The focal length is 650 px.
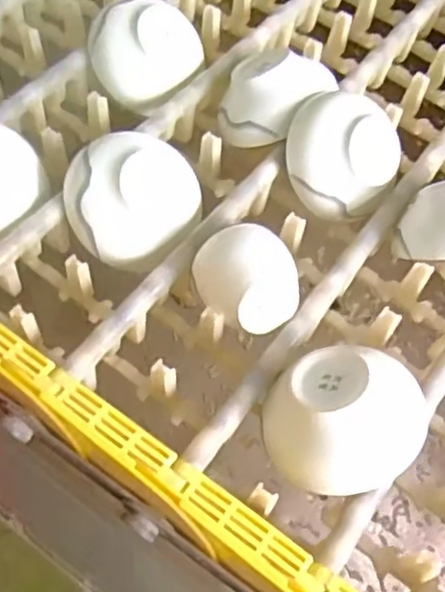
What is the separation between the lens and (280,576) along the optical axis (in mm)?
371

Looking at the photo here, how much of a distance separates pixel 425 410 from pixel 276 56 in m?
0.320

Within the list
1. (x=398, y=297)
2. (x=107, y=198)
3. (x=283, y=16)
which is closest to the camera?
(x=107, y=198)

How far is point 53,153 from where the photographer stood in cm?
54.8

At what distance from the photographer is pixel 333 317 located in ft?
1.704

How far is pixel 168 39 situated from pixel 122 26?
4.4 centimetres

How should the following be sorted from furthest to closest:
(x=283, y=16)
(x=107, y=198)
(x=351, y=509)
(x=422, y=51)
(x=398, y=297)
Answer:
(x=422, y=51) → (x=283, y=16) → (x=398, y=297) → (x=107, y=198) → (x=351, y=509)

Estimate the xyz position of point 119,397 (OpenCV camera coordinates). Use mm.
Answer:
(-75, 74, 476)

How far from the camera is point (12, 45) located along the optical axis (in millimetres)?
661

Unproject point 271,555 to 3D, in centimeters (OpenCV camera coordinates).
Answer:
(2.9, 15.3, 37.7)

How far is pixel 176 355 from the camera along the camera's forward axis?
499 mm

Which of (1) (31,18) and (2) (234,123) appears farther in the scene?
(1) (31,18)

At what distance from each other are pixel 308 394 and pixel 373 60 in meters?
0.373

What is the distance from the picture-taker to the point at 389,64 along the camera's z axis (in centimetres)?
65.7

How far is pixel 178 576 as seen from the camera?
1.211 feet

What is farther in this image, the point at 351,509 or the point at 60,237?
the point at 60,237

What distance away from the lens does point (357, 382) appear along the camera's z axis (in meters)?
0.406

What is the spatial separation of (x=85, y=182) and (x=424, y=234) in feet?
0.851

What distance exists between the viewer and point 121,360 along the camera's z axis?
0.487 m

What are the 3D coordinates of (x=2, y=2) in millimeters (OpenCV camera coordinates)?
(-204, -272, 624)

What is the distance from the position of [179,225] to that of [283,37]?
26.7 centimetres

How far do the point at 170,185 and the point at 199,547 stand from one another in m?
0.283

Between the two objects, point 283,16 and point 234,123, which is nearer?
point 234,123
